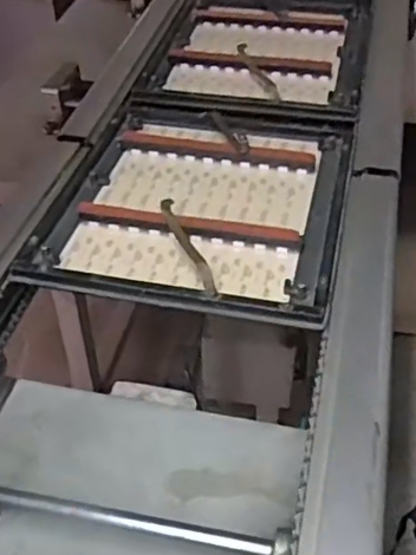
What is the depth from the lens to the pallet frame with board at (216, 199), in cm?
68.6
